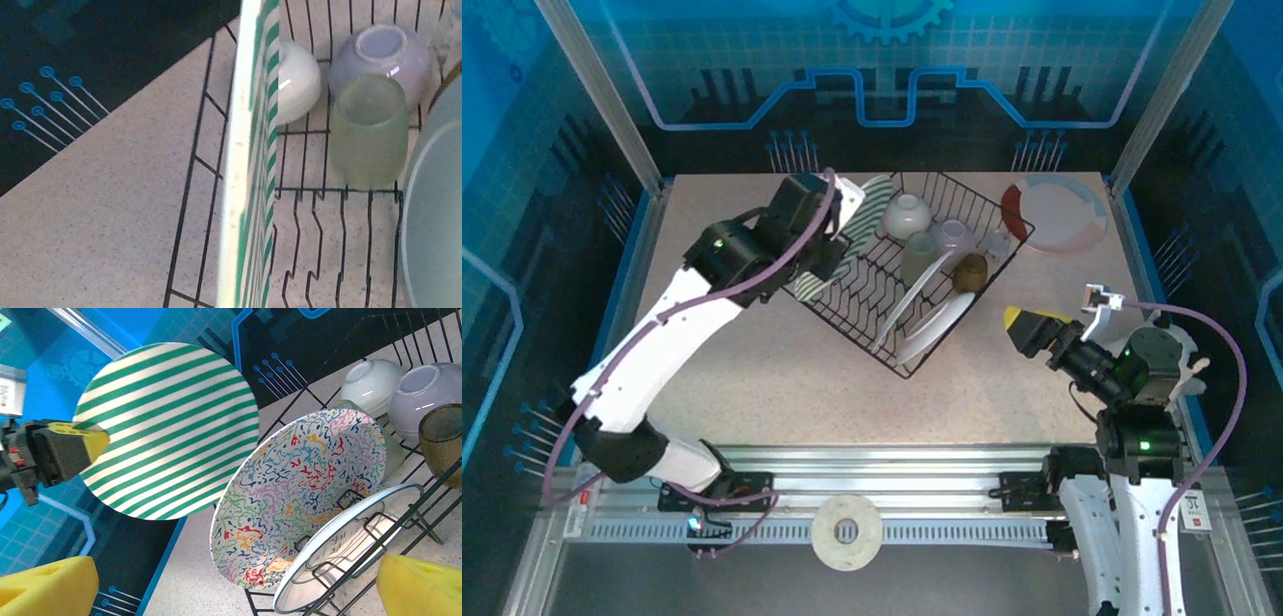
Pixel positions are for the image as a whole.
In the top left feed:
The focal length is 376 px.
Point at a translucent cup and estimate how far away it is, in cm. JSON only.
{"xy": [371, 125], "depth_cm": 31.8}
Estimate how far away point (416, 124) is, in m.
0.430
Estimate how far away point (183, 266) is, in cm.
48.2
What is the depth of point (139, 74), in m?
0.600
